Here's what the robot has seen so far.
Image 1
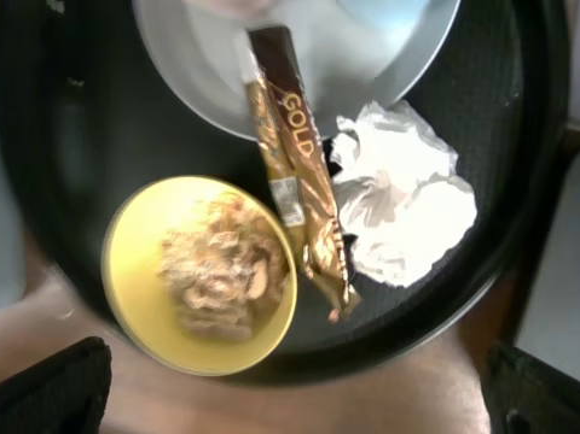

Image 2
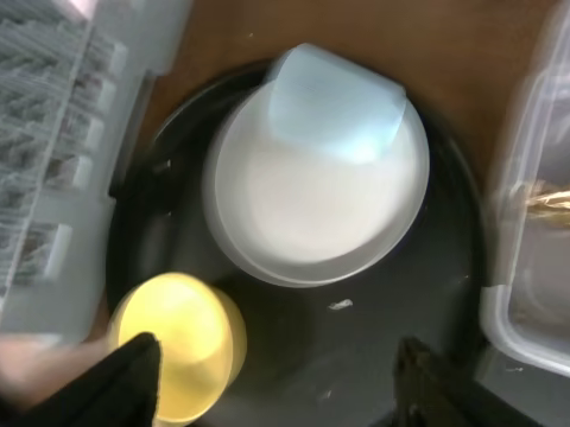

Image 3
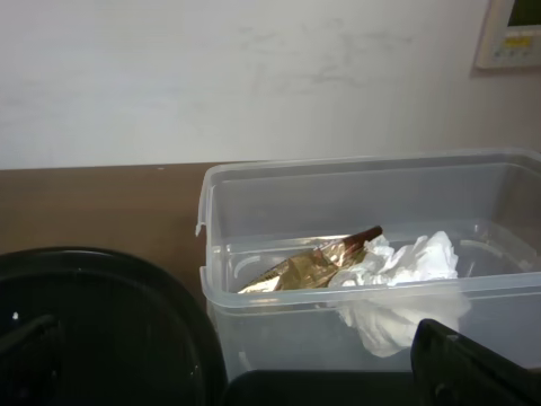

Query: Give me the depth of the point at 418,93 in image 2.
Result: That's 322 mm.
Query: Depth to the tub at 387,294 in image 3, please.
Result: About 206 mm from the camera.
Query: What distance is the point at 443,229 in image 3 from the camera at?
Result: 416 mm from the camera.
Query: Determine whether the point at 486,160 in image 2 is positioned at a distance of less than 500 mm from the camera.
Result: yes
